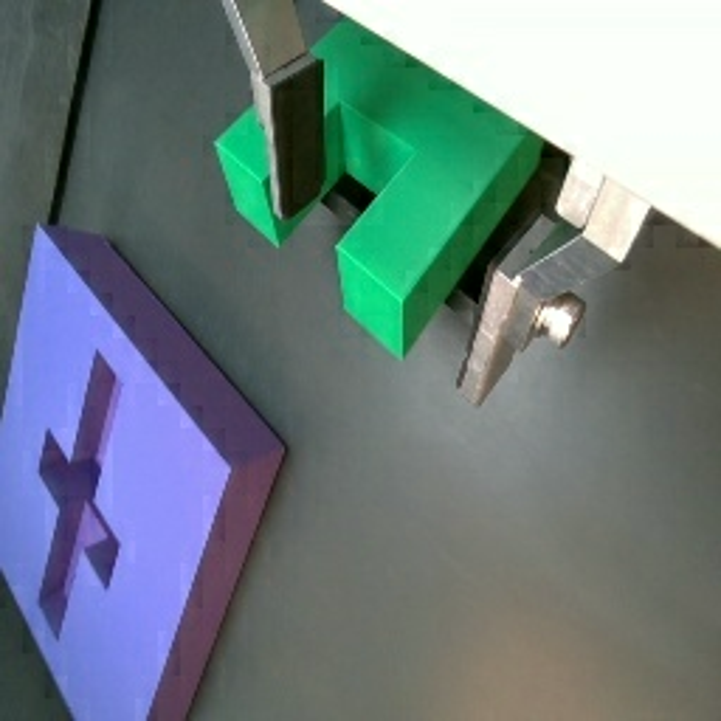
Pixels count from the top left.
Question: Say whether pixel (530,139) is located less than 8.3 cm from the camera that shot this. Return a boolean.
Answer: false

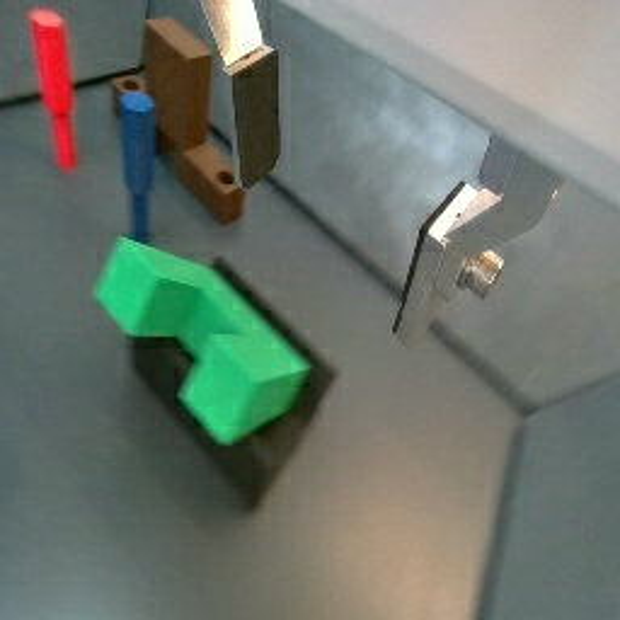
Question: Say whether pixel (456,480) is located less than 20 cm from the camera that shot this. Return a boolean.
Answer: false

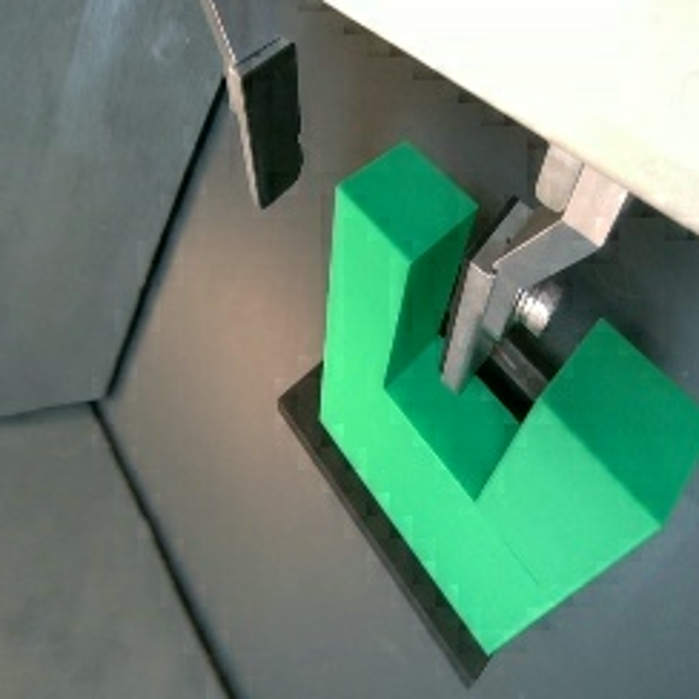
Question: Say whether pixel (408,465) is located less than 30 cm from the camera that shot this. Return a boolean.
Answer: true

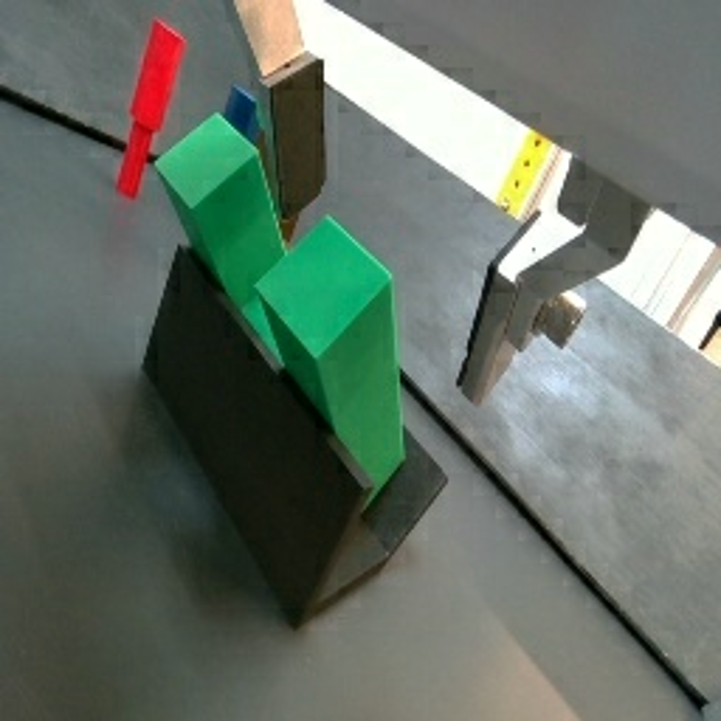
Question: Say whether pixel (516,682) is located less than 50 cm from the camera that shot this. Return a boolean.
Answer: true

